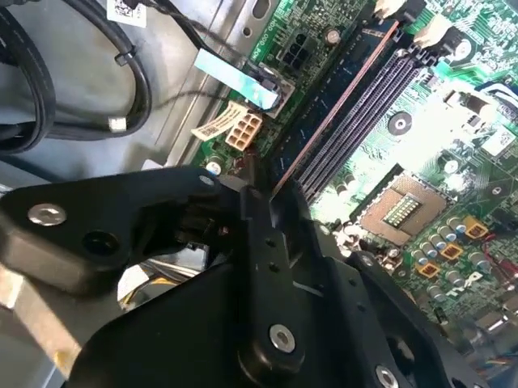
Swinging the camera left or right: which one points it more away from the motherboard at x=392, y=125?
Left.
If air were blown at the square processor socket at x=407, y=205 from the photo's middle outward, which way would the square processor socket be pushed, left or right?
Right.
